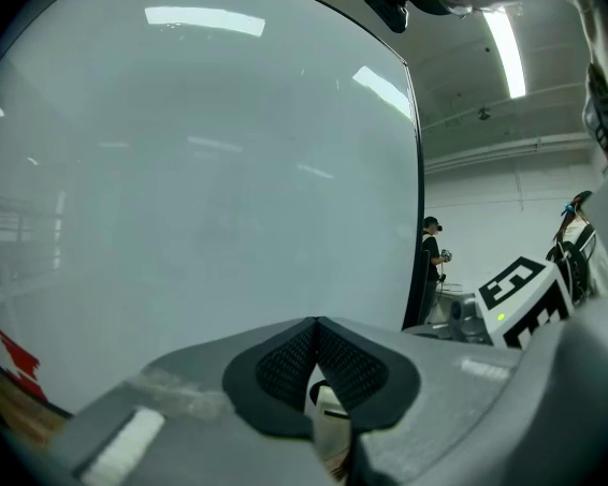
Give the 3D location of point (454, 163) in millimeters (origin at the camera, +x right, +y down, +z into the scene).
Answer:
(2090, -1072, 1576)

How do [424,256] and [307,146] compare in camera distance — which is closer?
[307,146]

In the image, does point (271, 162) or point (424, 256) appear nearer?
point (271, 162)

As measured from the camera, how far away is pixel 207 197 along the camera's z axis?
0.392 ft

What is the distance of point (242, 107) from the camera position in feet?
0.393

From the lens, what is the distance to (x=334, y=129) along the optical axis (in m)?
0.163

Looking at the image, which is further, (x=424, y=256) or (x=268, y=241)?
(x=424, y=256)

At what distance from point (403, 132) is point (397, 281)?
25.2cm

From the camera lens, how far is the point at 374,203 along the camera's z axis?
0.630 ft

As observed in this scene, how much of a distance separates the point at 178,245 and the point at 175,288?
3.6 cm

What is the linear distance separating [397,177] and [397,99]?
17.9 cm

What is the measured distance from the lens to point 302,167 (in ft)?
0.495

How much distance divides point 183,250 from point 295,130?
6.09 inches

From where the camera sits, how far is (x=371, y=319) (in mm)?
203

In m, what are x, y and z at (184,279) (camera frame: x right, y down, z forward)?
(-0.098, 0.031, 0.116)

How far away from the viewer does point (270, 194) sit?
14.1 cm

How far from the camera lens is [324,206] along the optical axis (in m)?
0.164

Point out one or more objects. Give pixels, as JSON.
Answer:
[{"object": "person", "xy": [432, 251]}]
